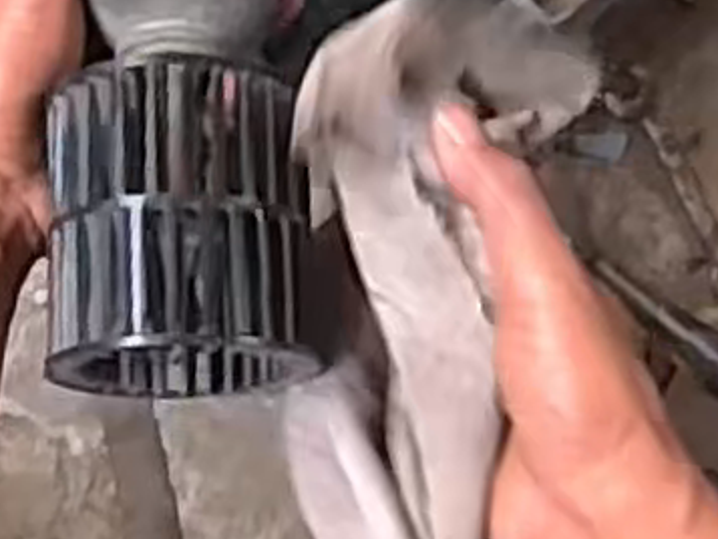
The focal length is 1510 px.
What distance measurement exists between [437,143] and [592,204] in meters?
0.398

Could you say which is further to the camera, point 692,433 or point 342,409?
point 692,433

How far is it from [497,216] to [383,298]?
0.057 metres

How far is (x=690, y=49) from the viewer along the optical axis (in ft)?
2.708

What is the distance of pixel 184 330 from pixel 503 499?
111 millimetres

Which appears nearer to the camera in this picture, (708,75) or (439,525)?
(439,525)

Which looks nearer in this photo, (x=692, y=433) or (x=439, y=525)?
(x=439, y=525)

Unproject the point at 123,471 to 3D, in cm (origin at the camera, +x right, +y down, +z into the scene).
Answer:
(-13.1, 11.2, 83.2)

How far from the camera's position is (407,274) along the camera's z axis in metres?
0.476

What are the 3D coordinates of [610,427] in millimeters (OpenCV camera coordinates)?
(72, 45, 431)

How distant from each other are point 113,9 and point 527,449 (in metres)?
0.192

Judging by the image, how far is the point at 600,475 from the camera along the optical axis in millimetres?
433

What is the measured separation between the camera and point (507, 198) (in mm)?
439

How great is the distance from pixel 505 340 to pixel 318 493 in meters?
0.098

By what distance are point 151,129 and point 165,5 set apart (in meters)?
0.048

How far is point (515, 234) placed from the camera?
1.436 ft

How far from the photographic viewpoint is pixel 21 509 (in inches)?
32.70

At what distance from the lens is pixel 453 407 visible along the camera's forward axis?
459mm

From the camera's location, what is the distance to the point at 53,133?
47.7cm

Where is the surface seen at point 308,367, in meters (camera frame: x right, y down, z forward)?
(-0.016, 0.031, 0.485)

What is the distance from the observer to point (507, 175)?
1.446ft
